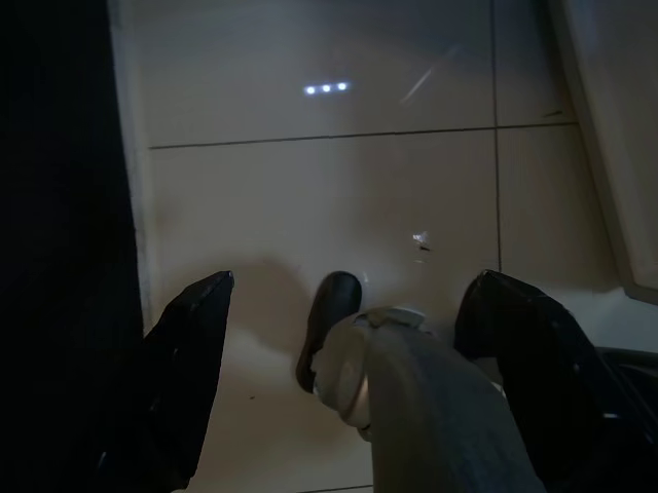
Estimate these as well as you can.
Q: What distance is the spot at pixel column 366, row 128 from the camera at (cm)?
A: The distance between the lens and the spot at pixel column 366, row 128 is 63.7 centimetres.
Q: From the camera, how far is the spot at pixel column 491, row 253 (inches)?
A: Relative to the camera, the spot at pixel column 491, row 253 sits at a depth of 26.3 inches.
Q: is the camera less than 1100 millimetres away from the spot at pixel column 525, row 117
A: Yes.
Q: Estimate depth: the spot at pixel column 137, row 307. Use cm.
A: Looking through the camera, the spot at pixel column 137, row 307 is about 63.6 centimetres away.
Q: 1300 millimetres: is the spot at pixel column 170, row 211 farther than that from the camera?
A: No.
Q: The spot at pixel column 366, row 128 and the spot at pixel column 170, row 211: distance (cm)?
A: From the spot at pixel column 366, row 128 to the spot at pixel column 170, row 211 it is 32.3 centimetres.
